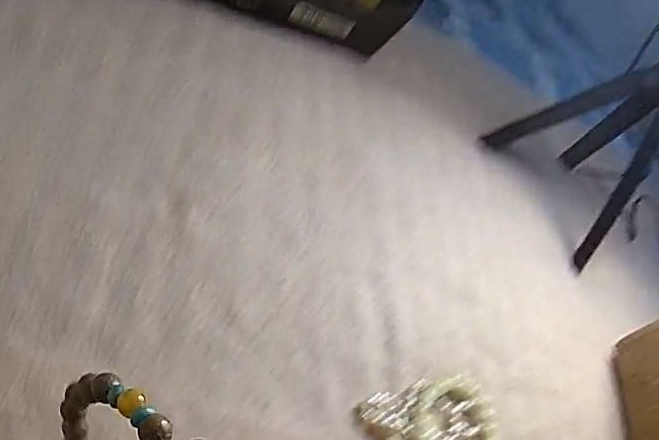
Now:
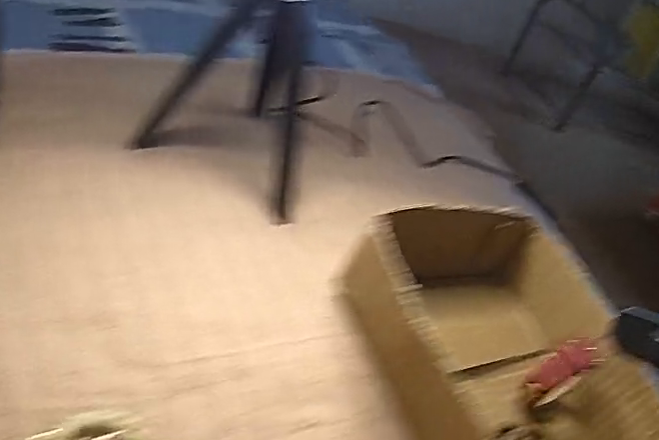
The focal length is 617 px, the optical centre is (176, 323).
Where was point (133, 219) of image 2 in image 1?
[487, 214]
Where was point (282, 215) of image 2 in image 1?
[579, 266]
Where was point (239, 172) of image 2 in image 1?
[553, 211]
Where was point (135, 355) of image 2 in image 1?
[487, 341]
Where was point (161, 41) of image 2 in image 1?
[488, 52]
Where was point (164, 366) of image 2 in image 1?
[505, 361]
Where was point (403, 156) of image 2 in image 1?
[657, 256]
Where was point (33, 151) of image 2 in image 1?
[409, 106]
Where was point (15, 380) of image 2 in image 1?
[400, 320]
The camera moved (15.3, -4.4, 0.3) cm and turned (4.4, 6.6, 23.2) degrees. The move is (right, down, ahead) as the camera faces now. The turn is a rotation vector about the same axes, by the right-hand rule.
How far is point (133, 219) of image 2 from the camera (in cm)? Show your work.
Match in image 1: (487, 214)
Lens distortion: too large to triangulate
Estimated depth ~ 39.3 cm
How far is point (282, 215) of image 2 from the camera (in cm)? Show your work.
Match in image 1: (579, 266)
Lens distortion: too large to triangulate
Estimated depth ~ 43.0 cm
